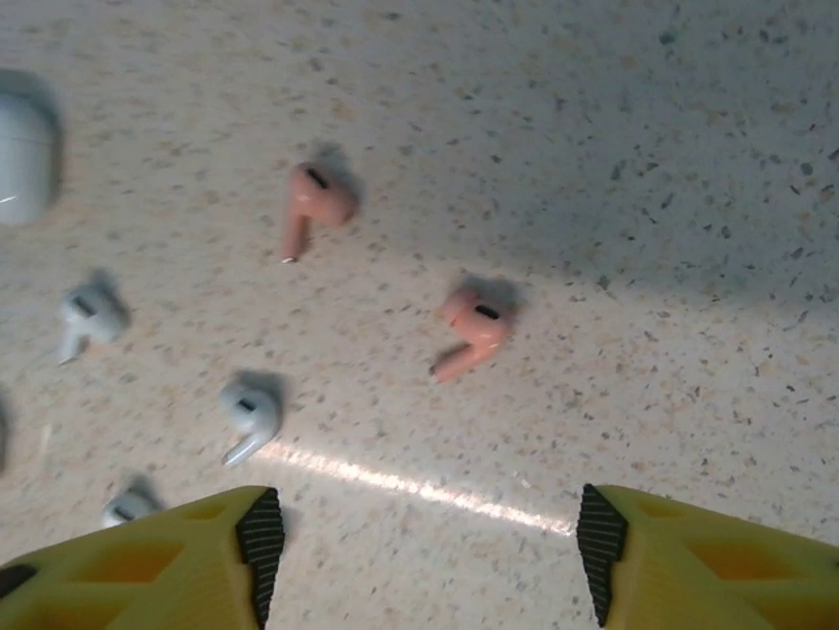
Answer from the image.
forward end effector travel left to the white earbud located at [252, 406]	7.3 cm.
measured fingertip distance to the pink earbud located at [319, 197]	9.8 cm.
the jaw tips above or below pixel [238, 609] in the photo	Above.
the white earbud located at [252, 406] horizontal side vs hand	Left.
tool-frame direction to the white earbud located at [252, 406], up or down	Down.
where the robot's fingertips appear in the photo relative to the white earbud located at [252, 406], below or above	Below.
